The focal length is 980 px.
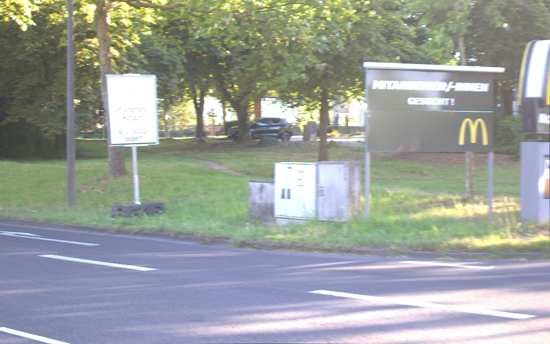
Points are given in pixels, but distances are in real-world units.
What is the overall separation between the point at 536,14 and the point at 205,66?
18.1 metres

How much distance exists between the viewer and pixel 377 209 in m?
20.3

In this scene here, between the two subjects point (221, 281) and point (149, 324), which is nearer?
point (149, 324)

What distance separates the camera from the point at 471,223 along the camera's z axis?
1763cm

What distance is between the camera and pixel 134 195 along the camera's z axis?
26.7 m

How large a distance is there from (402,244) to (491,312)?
19.5ft

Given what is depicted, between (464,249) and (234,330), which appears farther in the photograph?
(464,249)

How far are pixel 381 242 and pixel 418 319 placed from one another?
668 cm

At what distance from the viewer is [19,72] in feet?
151

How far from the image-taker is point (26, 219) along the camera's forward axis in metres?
23.6

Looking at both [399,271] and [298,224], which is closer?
[399,271]

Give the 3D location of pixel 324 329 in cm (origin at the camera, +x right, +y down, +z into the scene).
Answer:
(46, 144, 885)

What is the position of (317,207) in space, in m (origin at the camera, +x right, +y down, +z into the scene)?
(0.84, 0.75, 18.73)

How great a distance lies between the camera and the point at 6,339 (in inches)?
336

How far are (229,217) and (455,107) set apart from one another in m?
5.53

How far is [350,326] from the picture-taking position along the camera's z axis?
355 inches

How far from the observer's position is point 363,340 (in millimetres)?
8362

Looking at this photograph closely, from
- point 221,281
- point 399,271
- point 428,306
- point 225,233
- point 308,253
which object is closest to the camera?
point 428,306

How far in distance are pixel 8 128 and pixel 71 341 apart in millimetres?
43136

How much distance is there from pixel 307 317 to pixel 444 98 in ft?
30.5

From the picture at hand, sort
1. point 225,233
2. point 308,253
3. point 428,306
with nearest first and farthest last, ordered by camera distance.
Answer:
point 428,306 → point 308,253 → point 225,233

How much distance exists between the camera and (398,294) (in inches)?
438

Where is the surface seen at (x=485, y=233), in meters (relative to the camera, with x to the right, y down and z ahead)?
(3.53, 1.07, 16.33)
